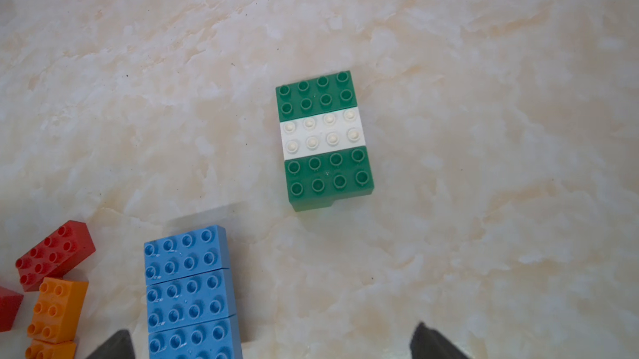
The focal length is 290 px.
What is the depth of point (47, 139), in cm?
34.2
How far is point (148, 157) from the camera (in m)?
0.308
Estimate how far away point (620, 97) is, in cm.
23.6
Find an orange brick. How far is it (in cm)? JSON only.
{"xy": [58, 306], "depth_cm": 26.0}
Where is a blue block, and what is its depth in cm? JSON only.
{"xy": [200, 350], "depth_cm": 20.7}
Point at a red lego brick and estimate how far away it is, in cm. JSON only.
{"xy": [66, 247], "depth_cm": 27.4}
